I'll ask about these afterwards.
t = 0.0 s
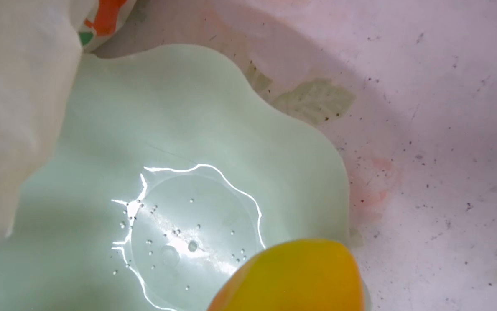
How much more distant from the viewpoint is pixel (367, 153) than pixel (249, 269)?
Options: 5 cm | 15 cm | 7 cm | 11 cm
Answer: 11 cm
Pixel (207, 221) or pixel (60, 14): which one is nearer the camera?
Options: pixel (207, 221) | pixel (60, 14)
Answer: pixel (60, 14)
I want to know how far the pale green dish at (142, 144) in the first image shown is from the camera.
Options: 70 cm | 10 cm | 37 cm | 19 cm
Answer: 19 cm
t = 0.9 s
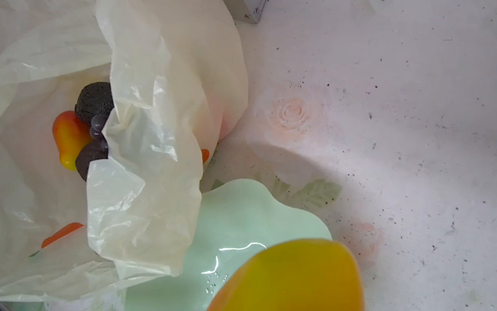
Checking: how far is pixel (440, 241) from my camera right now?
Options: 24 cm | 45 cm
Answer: 24 cm
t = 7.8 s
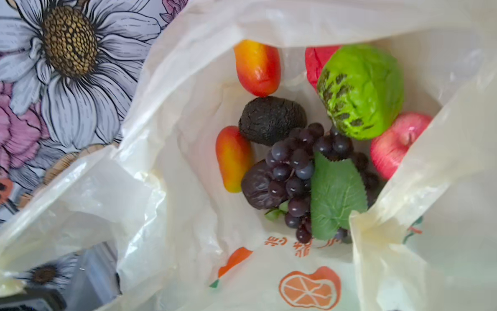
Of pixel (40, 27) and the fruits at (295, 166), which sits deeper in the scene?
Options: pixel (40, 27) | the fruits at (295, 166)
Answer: pixel (40, 27)
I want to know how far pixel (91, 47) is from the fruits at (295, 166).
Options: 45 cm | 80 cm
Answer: 45 cm
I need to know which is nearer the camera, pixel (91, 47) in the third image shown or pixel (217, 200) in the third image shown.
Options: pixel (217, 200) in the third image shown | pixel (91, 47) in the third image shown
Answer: pixel (217, 200) in the third image shown
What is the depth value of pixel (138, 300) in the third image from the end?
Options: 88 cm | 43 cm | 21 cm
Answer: 21 cm
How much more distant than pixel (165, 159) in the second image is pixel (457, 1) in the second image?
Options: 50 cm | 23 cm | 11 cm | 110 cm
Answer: 11 cm
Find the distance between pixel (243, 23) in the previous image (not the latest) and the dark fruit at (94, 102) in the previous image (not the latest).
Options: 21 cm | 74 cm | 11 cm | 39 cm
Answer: 21 cm
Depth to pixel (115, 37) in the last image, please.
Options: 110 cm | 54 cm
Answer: 54 cm
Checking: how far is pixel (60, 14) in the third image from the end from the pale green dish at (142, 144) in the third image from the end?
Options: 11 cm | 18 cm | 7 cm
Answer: 11 cm
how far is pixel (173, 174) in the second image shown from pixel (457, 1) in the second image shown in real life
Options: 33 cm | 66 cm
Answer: 33 cm
